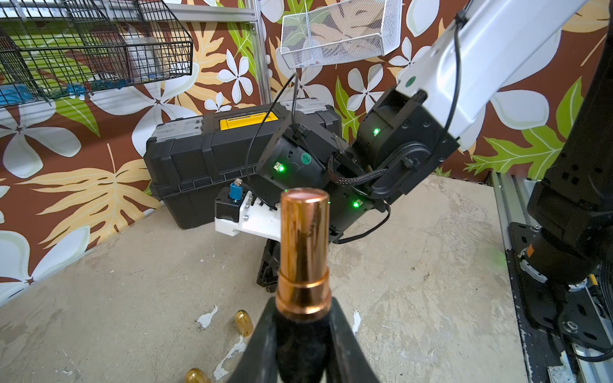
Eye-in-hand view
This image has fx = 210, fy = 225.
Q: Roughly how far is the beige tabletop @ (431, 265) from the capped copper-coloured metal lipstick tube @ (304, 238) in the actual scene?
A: 0.383 m
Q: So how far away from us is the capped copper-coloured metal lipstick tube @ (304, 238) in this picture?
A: 0.065 m
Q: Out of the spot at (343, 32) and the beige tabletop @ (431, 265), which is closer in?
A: the beige tabletop @ (431, 265)
